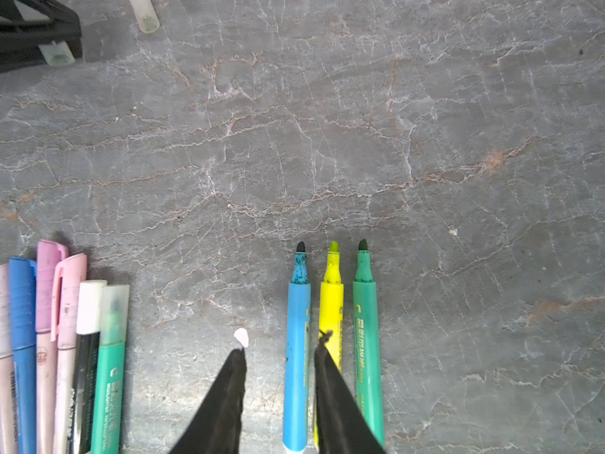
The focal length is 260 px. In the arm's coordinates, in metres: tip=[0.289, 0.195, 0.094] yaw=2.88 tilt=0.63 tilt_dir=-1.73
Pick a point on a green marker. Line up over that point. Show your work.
Green marker: pixel (370, 399)
Spot straight below the gripper: (283, 317)
Gap right in the image ≈ 0.053 m
Gap up in the image ≈ -0.043 m
Image right, in the arm's axes = (cos(yaw), sin(yaw)) = (cos(2.88), sin(2.88)) = (-0.966, 0.259)
Image up, in the arm's axes = (-sin(yaw), cos(yaw)) = (-0.259, -0.966)
Move = gap right × image right + gap up × image up = 0.053 × (-0.966, 0.259) + (-0.043) × (-0.259, -0.966) = (-0.040, 0.055) m
Goal = tip + move = (0.289, 0.195) + (-0.040, 0.055) = (0.249, 0.250) m
Distance to move = √((-0.040)² + 0.055²) = 0.068 m
Already lined up (within 0.02 m)? 0.068 ≥ 0.02, so no
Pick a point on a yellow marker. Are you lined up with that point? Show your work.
Yellow marker: pixel (332, 287)
Spot straight below the gripper: (283, 317)
Gap right in the image ≈ 0.032 m
Gap up in the image ≈ 0.020 m
Image right, in the arm's axes = (cos(yaw), sin(yaw)) = (cos(2.88), sin(2.88)) = (-0.966, 0.259)
Image up, in the arm's axes = (-sin(yaw), cos(yaw)) = (-0.259, -0.966)
Move = gap right × image right + gap up × image up = 0.032 × (-0.966, 0.259) + 0.020 × (-0.259, -0.966) = (-0.036, -0.011) m
Goal = tip + move = (0.289, 0.195) + (-0.036, -0.011) = (0.253, 0.184) m
Distance to move = √((-0.036)² + (-0.011)²) = 0.038 m
Lined up (within 0.02 m)? 0.038 ≥ 0.02, so no
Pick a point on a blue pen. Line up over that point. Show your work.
Blue pen: pixel (299, 287)
Spot straight below the gripper: (283, 317)
Gap right in the image ≈ 0.011 m
Gap up in the image ≈ 0.020 m
Image right, in the arm's axes = (cos(yaw), sin(yaw)) = (cos(2.88), sin(2.88)) = (-0.966, 0.259)
Image up, in the arm's axes = (-sin(yaw), cos(yaw)) = (-0.259, -0.966)
Move = gap right × image right + gap up × image up = 0.011 × (-0.966, 0.259) + 0.020 × (-0.259, -0.966) = (-0.016, -0.016) m
Goal = tip + move = (0.289, 0.195) + (-0.016, -0.016) = (0.273, 0.179) m
Distance to move = √((-0.016)² + (-0.016)²) = 0.023 m
Already lined up (within 0.02 m)? 0.023 ≥ 0.02, so no
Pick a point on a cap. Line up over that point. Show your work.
Cap: pixel (90, 287)
Spot straight below the gripper: (283, 317)
Gap right in the image ≈ -0.128 m
Gap up in the image ≈ 0.021 m
Image right, in the arm's axes = (cos(yaw), sin(yaw)) = (cos(2.88), sin(2.88)) = (-0.966, 0.259)
Image up, in the arm's axes = (-sin(yaw), cos(yaw)) = (-0.259, -0.966)
Move = gap right × image right + gap up × image up = -0.128 × (-0.966, 0.259) + 0.021 × (-0.259, -0.966) = (0.118, -0.053) m
Goal = tip + move = (0.289, 0.195) + (0.118, -0.053) = (0.407, 0.142) m
Distance to move = √(0.118² + (-0.053)²) = 0.129 m
Already lined up (within 0.02 m)? 0.129 ≥ 0.02, so no
